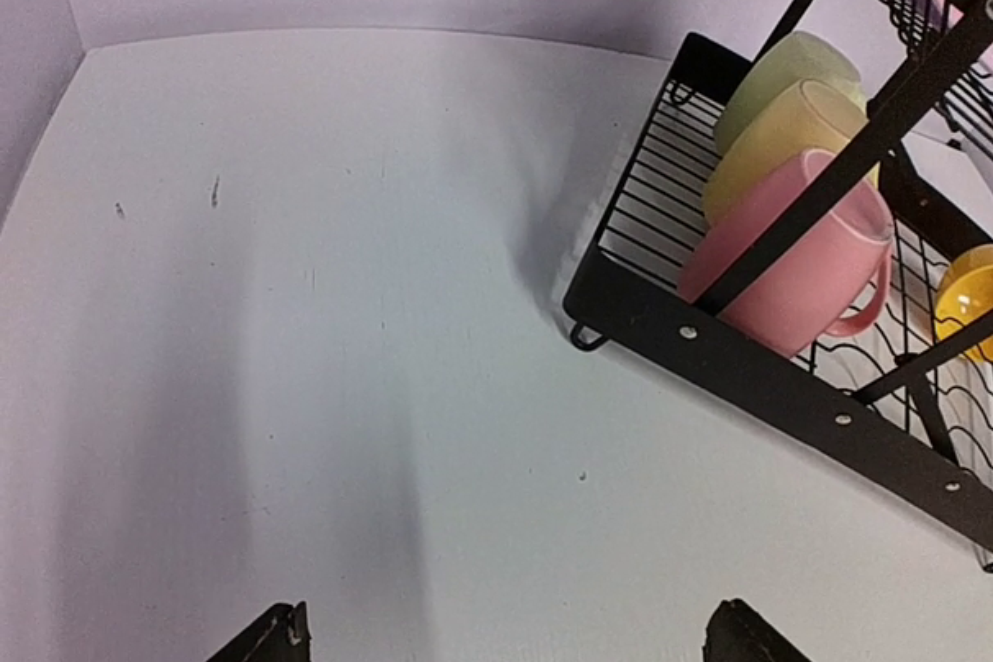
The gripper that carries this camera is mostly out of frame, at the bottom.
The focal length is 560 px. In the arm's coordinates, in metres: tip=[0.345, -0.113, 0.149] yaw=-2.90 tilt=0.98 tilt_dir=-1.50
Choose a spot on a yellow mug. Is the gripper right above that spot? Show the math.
Yellow mug: pixel (810, 115)
Spot straight below the gripper: (425, 640)
Error right in the picture ≈ 0.165 m
Error up in the picture ≈ 0.232 m
Picture right, in the arm's axes = (cos(yaw), sin(yaw)) = (cos(-2.90), sin(-2.90)) = (-0.971, -0.239)
Picture up, in the arm's axes = (-sin(yaw), cos(yaw)) = (0.239, -0.971)
Move = error right × picture right + error up × picture up = 0.165 × (-0.971, -0.239) + 0.232 × (0.239, -0.971) = (-0.105, -0.265) m
Target = tip + move = (0.345, -0.113) + (-0.105, -0.265) = (0.240, -0.378) m
Distance to move = √((-0.105)² + (-0.265)²) = 0.285 m
Lined up (within 0.02 m)? 0.285 ≥ 0.02, so no
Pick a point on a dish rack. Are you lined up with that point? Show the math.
Dish rack: pixel (944, 428)
Spot straight below the gripper: (425, 640)
Error right in the picture ≈ 0.242 m
Error up in the picture ≈ 0.077 m
Picture right, in the arm's axes = (cos(yaw), sin(yaw)) = (cos(-2.90), sin(-2.90)) = (-0.971, -0.239)
Picture up, in the arm's axes = (-sin(yaw), cos(yaw)) = (0.239, -0.971)
Move = error right × picture right + error up × picture up = 0.242 × (-0.971, -0.239) + 0.077 × (0.239, -0.971) = (-0.217, -0.133) m
Target = tip + move = (0.345, -0.113) + (-0.217, -0.133) = (0.128, -0.246) m
Distance to move = √((-0.217)² + (-0.133)²) = 0.255 m
Lined up (within 0.02 m)? 0.255 ≥ 0.02, so no
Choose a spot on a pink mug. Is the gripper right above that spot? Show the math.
Pink mug: pixel (798, 297)
Spot straight below the gripper: (425, 640)
Error right in the picture ≈ 0.147 m
Error up in the picture ≈ 0.136 m
Picture right, in the arm's axes = (cos(yaw), sin(yaw)) = (cos(-2.90), sin(-2.90)) = (-0.971, -0.239)
Picture up, in the arm's axes = (-sin(yaw), cos(yaw)) = (0.239, -0.971)
Move = error right × picture right + error up × picture up = 0.147 × (-0.971, -0.239) + 0.136 × (0.239, -0.971) = (-0.110, -0.167) m
Target = tip + move = (0.345, -0.113) + (-0.110, -0.167) = (0.235, -0.280) m
Distance to move = √((-0.110)² + (-0.167)²) = 0.200 m
Lined up (within 0.02 m)? 0.200 ≥ 0.02, so no
